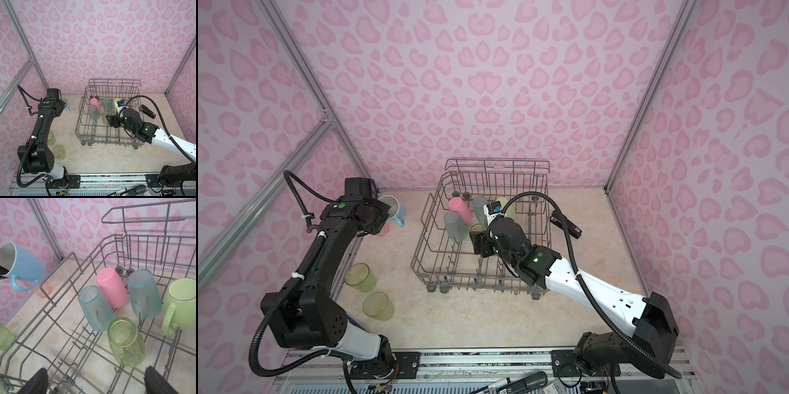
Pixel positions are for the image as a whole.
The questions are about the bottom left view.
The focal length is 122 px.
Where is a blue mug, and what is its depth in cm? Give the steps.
Pixel: (28, 267)
Edges: (8, 277), (31, 254)
Apparent span = √((31 - 8)² + (277 - 254)²) = 33 px
Real span ≈ 8.4 cm
Distance = focal length × real span / apparent span = 122 × 8.4 / 33 = 31.1 cm
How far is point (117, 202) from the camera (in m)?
0.429
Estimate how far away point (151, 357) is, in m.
0.326
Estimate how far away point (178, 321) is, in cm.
27.2
